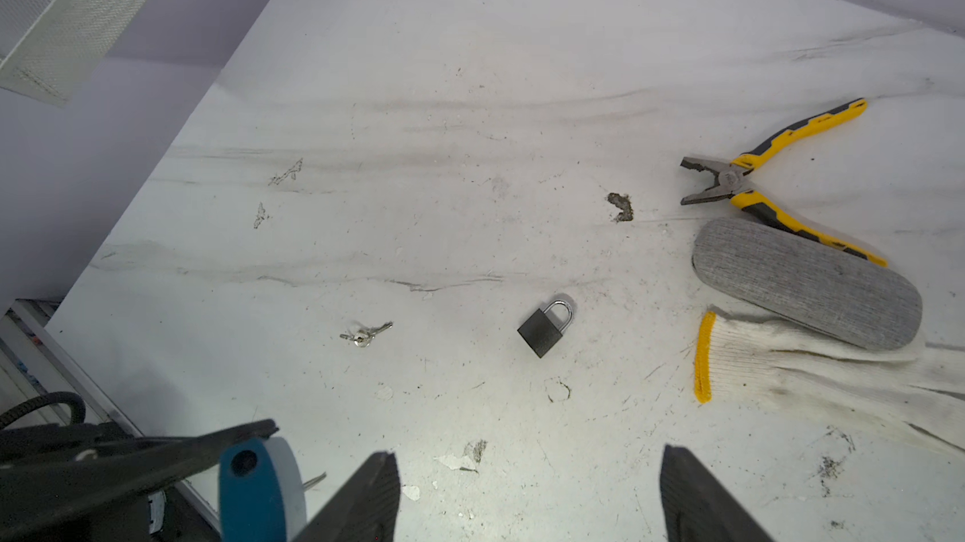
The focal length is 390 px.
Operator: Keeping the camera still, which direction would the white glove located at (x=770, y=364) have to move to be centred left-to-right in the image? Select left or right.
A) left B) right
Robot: A)
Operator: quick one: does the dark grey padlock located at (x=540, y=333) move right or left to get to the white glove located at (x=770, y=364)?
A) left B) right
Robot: B)
